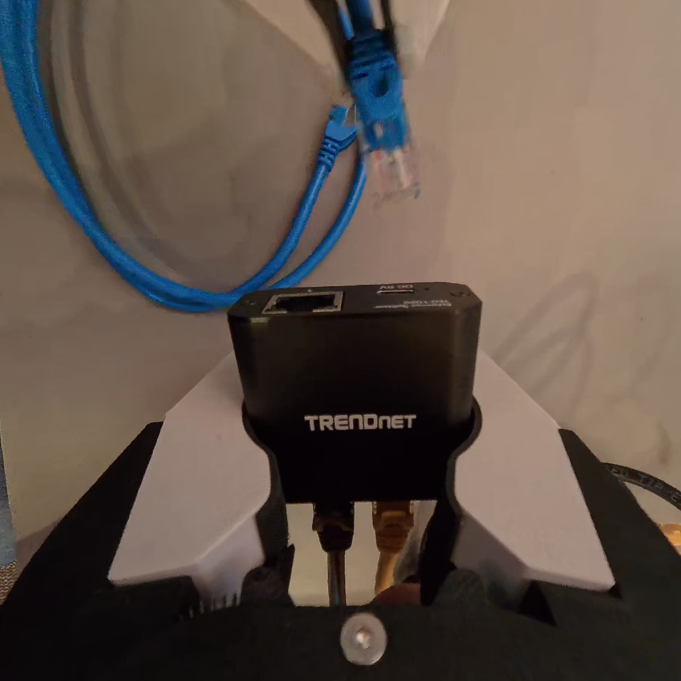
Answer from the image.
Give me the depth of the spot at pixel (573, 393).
21.3 centimeters.
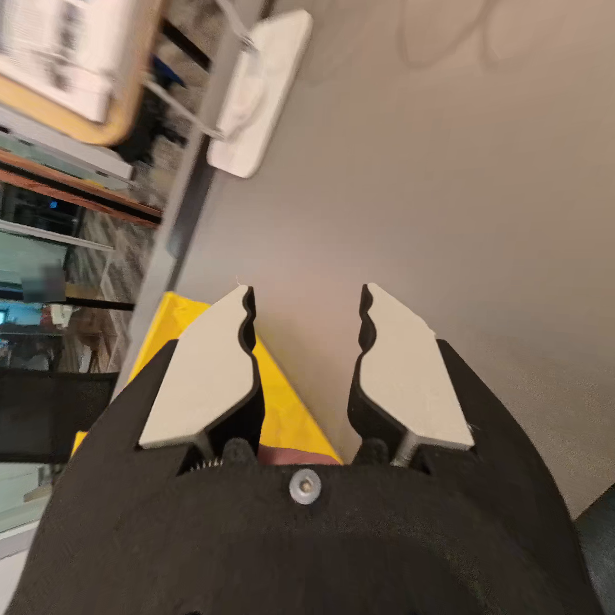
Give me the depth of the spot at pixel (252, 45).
39.5 centimeters.
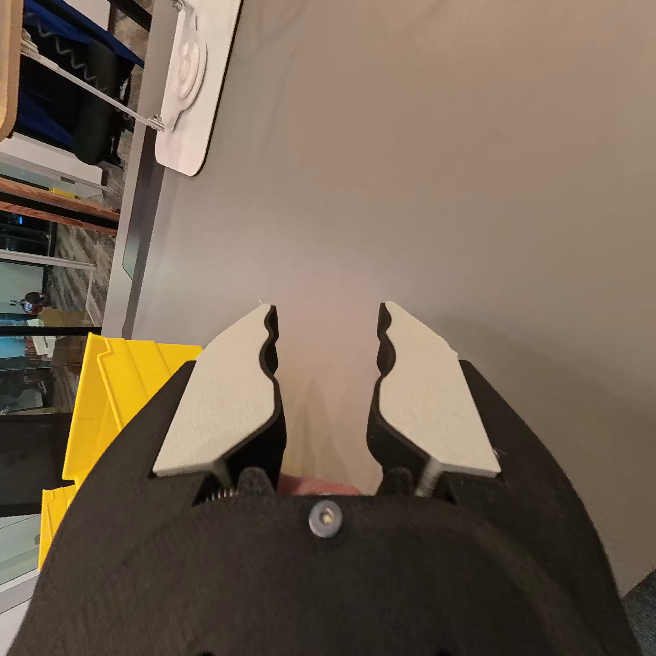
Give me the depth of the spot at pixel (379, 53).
18.5 centimeters.
